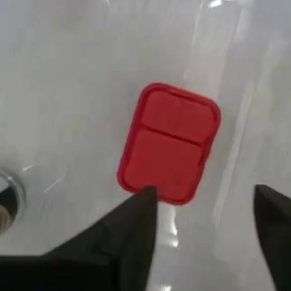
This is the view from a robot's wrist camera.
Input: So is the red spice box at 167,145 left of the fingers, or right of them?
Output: left
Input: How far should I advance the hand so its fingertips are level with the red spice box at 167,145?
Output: ~0.064 m
